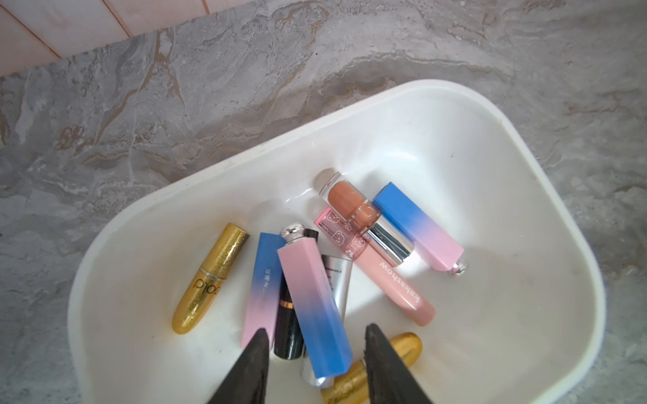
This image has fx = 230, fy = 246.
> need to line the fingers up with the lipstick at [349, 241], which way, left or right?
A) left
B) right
B
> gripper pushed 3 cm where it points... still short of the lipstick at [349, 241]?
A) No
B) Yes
B
